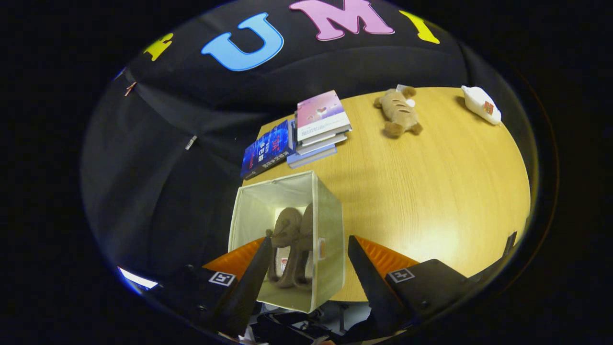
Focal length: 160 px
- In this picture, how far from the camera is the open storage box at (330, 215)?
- Around 28.3 centimeters
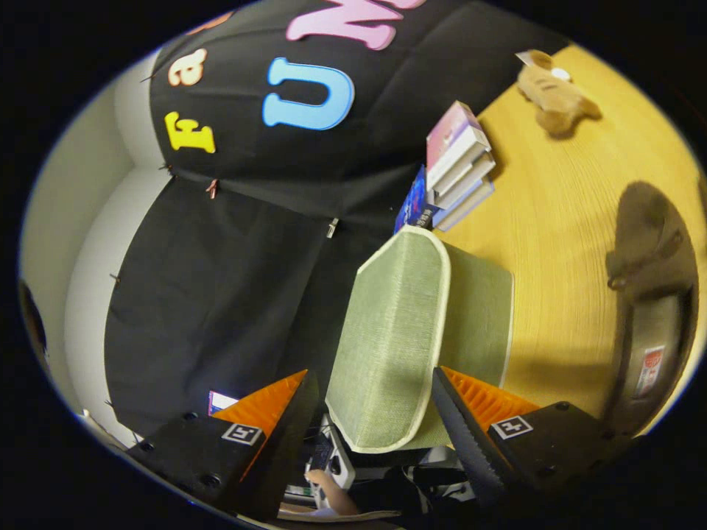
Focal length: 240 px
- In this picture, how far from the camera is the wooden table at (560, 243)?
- Around 21.0 centimeters
